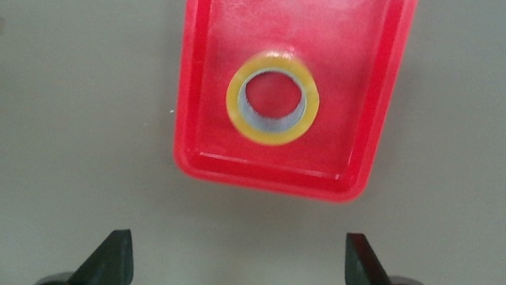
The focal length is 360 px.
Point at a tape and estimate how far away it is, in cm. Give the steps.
Pixel: (262, 130)
Edge pixels: (240, 67), (305, 132)
Span in the image = sqrt((305 - 240)^2 + (132 - 67)^2) = 92 px
Physical span: about 11.8 cm
Distance from the camera = focal length * physical span / span in the image = 360 * 11.8 / 92 = 46.2 cm
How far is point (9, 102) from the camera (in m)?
0.512
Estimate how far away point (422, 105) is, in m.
0.480
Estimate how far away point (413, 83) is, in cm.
47.2
